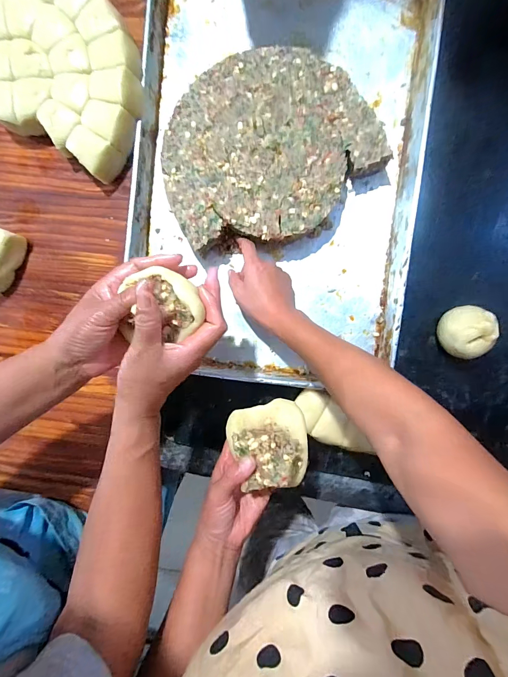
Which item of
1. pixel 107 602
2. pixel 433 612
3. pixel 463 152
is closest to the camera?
pixel 433 612

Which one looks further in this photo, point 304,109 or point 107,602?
point 304,109

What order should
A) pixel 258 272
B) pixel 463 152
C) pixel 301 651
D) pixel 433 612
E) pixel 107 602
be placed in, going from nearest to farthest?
pixel 433 612
pixel 301 651
pixel 107 602
pixel 258 272
pixel 463 152

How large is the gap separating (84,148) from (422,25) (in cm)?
51.6

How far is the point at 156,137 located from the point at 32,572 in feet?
1.876

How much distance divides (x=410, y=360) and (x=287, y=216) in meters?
0.289

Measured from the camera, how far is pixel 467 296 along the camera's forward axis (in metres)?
0.505

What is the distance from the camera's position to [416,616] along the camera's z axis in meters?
0.218

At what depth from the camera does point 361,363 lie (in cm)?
35.2

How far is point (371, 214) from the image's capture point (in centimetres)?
50.5

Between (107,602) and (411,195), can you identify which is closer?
(107,602)

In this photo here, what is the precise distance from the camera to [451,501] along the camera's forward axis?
0.233m

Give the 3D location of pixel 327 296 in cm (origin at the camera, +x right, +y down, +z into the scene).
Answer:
(11.5, -6.6, 51.5)

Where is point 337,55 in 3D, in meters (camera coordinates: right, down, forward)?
(0.126, -0.426, 0.498)

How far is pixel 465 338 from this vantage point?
459 mm

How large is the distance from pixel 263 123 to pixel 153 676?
0.645m

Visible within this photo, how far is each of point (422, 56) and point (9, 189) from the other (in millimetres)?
637

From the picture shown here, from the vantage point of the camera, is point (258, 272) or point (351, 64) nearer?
point (258, 272)

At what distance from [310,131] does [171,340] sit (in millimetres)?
349

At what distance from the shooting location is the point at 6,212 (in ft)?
1.670

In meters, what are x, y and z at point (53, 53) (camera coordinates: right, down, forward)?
(-0.270, -0.384, 0.446)

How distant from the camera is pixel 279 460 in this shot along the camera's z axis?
0.352m

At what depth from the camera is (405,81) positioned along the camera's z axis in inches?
19.33
